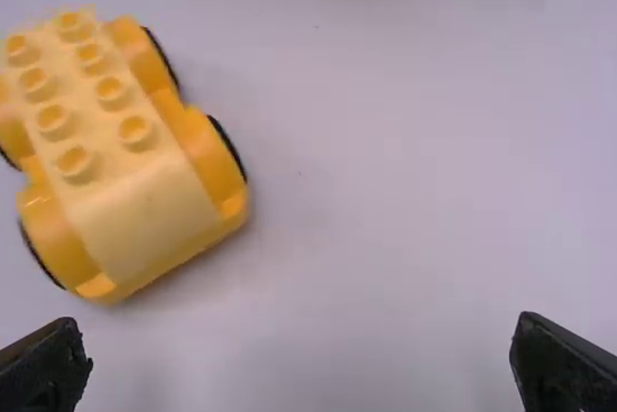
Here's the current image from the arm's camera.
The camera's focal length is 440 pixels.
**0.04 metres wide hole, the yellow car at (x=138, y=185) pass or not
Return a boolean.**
false

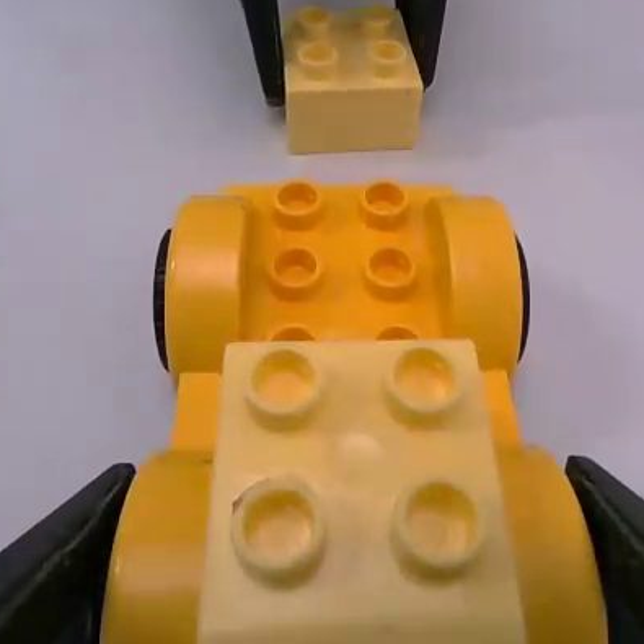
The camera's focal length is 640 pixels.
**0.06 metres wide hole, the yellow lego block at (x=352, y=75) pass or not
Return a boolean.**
true

